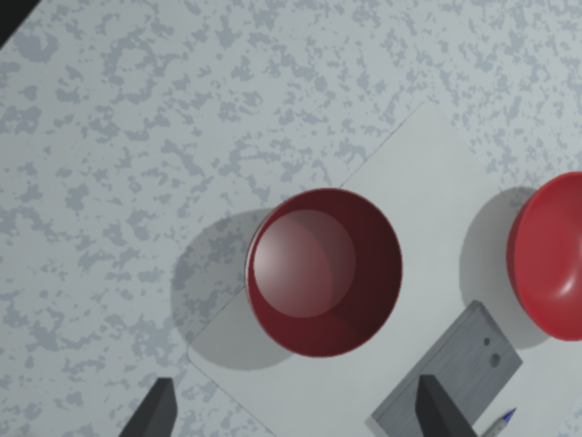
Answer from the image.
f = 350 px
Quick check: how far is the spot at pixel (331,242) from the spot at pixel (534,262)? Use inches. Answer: 7.7
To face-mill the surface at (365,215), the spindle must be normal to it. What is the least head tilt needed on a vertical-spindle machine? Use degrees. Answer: 76
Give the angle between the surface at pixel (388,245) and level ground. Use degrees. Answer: 81
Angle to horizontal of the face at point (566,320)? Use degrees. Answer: 49
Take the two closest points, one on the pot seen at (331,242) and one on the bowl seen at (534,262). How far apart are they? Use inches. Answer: 4.1
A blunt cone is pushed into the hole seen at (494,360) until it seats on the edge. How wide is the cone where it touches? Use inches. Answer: 0.5
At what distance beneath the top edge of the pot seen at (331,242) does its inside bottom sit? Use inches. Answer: 1.5
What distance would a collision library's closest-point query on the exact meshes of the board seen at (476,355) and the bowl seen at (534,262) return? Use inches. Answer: 0.9
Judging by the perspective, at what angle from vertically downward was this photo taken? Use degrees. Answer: 17
